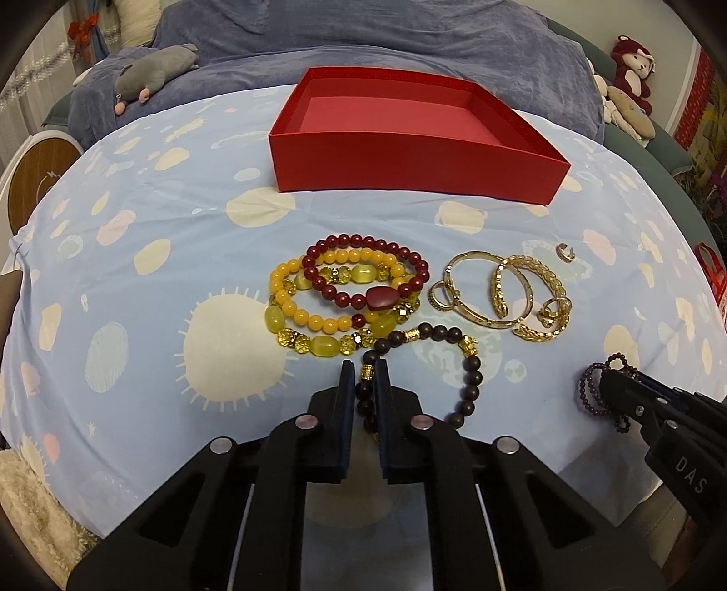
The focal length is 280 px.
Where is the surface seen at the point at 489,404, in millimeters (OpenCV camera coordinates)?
(62, 54, 120)

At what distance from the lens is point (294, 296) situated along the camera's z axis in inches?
5.80

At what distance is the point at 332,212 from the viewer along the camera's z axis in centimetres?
18.2

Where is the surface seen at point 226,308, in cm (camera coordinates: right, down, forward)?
(-7.6, 0.7, 14.0)

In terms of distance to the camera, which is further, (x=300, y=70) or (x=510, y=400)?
(x=300, y=70)

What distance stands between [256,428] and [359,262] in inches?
4.10

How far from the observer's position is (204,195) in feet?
0.63

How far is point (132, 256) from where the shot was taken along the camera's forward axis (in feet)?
0.51

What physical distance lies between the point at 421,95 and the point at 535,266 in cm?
30.9

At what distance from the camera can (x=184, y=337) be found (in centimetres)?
12.9

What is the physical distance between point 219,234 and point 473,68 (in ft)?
3.72

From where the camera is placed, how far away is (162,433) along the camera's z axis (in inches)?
3.93

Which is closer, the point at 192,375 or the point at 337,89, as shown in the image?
the point at 192,375

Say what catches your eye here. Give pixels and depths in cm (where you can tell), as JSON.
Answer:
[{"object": "dark brown bead bracelet", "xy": [473, 364]}, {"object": "grey plush toy", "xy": [155, 68]}, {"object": "light blue spotted cloth", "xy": [159, 227], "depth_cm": 17.2}, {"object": "small gold earring", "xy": [566, 251], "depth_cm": 18.2}]

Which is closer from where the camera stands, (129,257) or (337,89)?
(129,257)

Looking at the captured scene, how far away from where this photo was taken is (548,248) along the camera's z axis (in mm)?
180

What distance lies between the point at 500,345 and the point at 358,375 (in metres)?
0.08

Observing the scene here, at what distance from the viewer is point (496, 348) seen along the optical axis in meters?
0.14
